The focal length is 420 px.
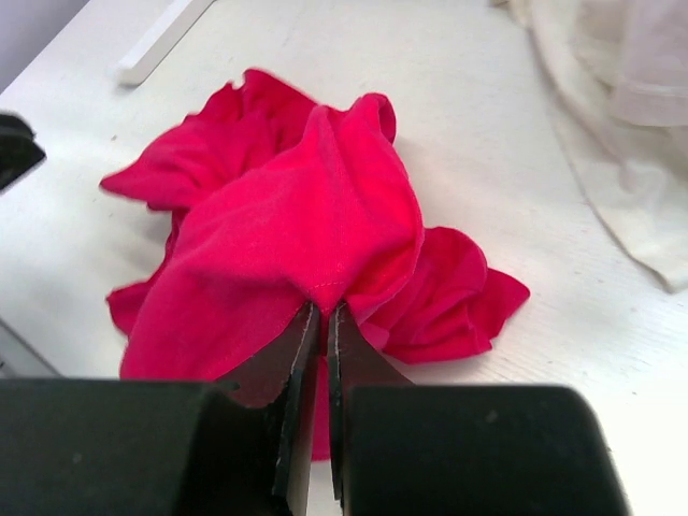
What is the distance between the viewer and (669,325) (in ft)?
0.801

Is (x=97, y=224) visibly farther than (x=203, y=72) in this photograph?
No

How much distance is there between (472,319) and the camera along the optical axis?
0.264 m

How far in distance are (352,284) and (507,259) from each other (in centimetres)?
18.1

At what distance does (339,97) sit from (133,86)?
264mm

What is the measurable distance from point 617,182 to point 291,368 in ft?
0.937

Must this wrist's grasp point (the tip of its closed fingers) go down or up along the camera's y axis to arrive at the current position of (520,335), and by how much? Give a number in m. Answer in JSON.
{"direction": "down", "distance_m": 0.029}

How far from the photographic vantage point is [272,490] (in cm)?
6.1

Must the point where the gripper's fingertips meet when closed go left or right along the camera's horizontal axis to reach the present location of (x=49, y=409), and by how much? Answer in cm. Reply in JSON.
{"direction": "left", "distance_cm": 1.7}

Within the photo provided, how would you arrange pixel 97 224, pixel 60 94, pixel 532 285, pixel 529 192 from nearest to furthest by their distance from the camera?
pixel 532 285
pixel 529 192
pixel 97 224
pixel 60 94

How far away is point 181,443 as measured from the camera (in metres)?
0.031

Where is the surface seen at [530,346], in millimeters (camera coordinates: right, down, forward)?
(115, 51, 260)

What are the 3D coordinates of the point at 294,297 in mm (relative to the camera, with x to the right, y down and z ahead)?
(-18, 11, 147)

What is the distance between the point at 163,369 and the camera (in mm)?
168

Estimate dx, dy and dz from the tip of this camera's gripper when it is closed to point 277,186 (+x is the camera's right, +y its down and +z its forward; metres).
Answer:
(-0.021, -0.049, 0.026)

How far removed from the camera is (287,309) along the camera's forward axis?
14.9 centimetres

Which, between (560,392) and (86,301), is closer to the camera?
(560,392)

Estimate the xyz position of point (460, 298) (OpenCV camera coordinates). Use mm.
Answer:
(71, 21, 256)

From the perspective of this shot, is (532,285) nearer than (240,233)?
No

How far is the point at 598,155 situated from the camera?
0.293m

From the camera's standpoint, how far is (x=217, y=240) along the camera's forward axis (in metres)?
0.163

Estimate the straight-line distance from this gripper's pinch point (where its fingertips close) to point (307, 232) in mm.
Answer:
29

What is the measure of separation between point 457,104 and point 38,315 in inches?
16.32

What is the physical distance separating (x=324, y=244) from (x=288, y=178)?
0.144ft

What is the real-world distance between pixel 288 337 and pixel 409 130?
288 millimetres

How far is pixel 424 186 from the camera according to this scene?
328mm

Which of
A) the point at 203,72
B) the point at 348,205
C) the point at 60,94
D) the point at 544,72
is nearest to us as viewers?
the point at 348,205
